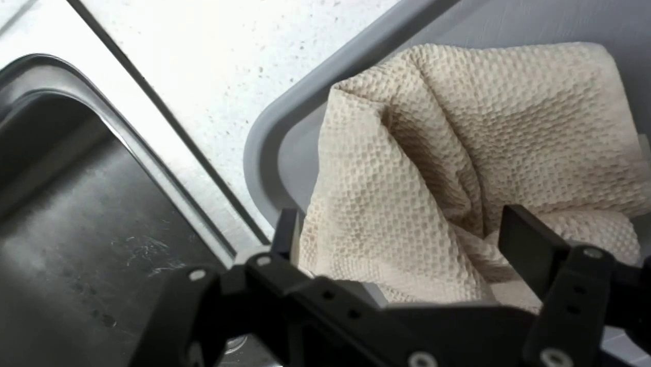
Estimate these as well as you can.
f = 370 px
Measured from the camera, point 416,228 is 190 millimetres away.
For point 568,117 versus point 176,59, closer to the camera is point 568,117.
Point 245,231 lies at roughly 294 millimetres from the camera.
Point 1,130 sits 309 millimetres from the camera.
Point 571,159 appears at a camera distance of 207 millimetres.
